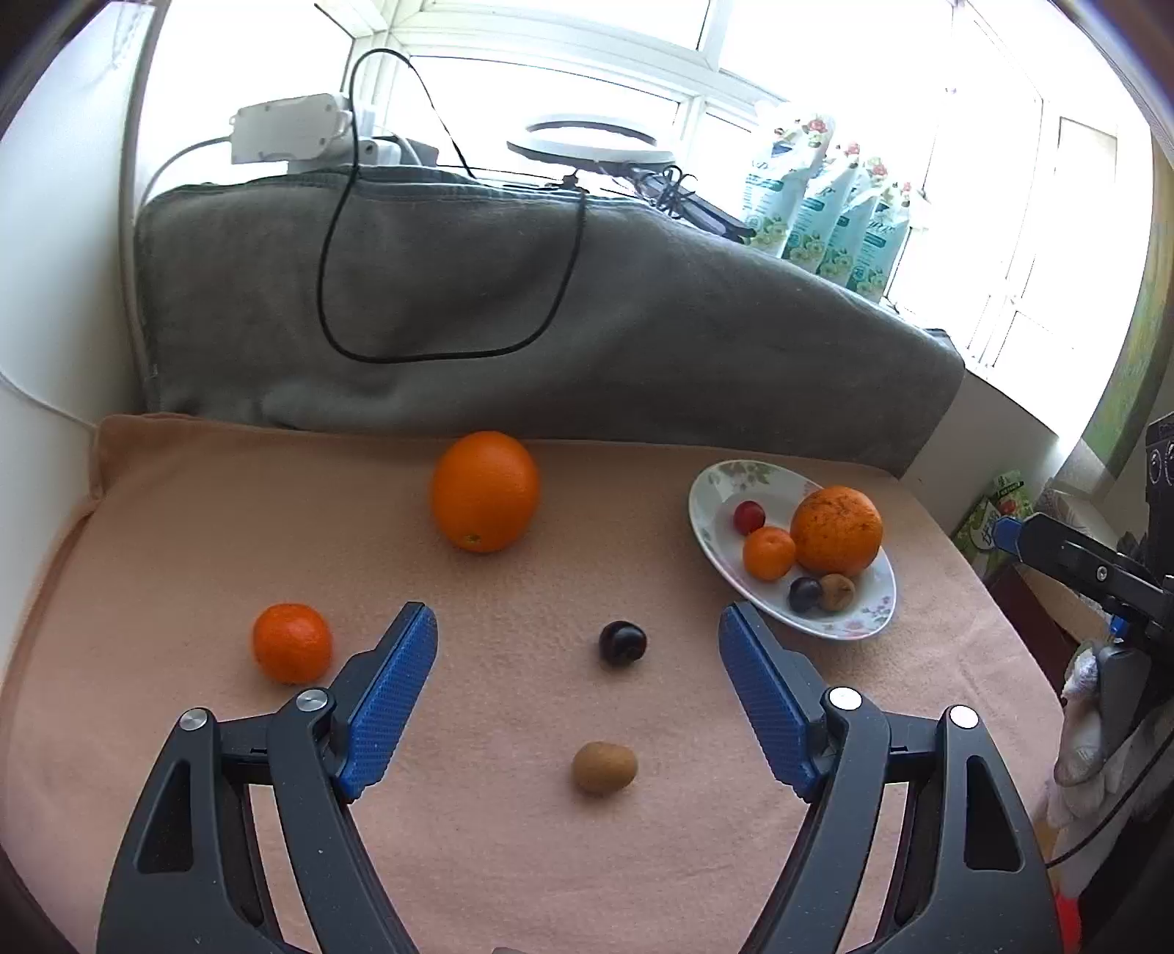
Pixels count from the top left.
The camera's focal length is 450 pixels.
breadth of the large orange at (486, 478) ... 6.2 cm.
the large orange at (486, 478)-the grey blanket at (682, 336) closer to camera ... The large orange.
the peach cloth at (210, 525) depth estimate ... 21.6 cm.
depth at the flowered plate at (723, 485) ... 33.7 cm.
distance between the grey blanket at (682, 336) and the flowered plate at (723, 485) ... 11.8 cm.
